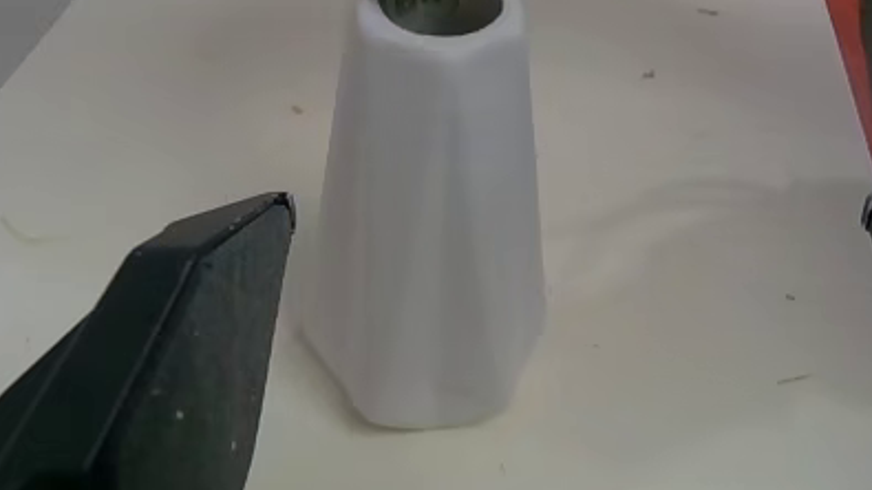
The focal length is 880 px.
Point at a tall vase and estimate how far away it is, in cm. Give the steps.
Position in the image: (422, 318)
Edges: (323, 196), (537, 196)
Apparent span = 537 - 323 = 214 px
Actual span ≈ 5.9 cm
Depth = focal length · actual span / apparent span = 880 · 5.9 / 214 = 24.3 cm
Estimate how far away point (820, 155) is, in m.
0.381
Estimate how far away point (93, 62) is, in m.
0.398
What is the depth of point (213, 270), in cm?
7.8
